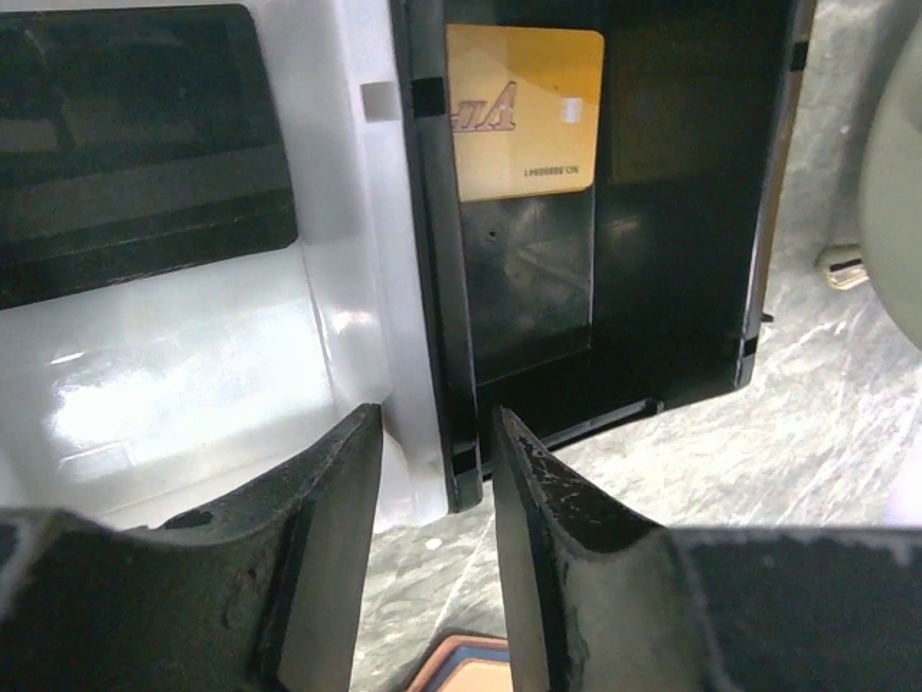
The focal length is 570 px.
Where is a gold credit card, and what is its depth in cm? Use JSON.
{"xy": [526, 85], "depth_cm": 19.0}
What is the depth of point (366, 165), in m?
0.111
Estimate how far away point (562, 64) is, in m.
0.193
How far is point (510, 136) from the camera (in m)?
0.195
